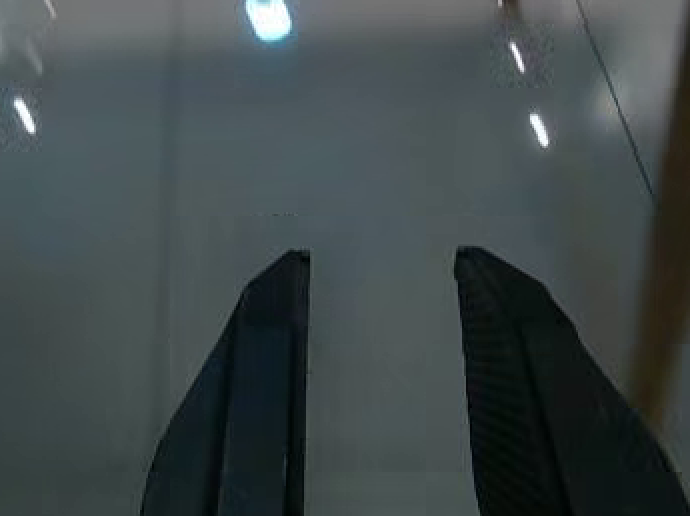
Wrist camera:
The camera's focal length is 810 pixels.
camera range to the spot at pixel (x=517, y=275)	10 cm
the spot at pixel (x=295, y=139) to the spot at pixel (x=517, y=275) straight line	80 cm
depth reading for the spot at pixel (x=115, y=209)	84 cm
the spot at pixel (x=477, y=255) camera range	11 cm
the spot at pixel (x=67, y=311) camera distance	80 cm
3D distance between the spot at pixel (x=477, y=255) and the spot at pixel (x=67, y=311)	75 cm
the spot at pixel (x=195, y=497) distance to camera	7 cm
